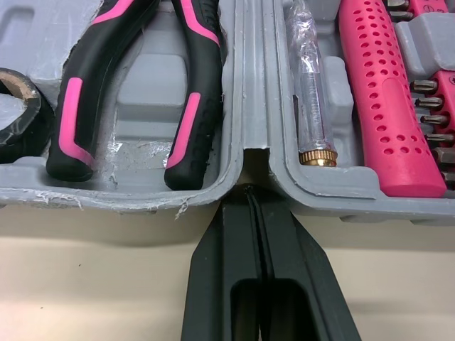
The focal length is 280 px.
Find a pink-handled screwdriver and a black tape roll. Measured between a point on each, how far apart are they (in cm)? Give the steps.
Pink-handled screwdriver: pixel (377, 93), depth ~ 10.0 cm
Black tape roll: pixel (18, 106), depth ~ 9.4 cm
Difference in the image plane ~ 12.6 cm
Depth difference = 10.0 - 9.4 = 0.6 cm
Straight-line distance = sqrt(difference in the image plane**2 + depth difference**2) = sqrt(12.6**2 + 0.6**2) = 12.6 cm
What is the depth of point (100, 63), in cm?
9.6
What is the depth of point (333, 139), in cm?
9.8
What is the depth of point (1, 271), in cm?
9.0
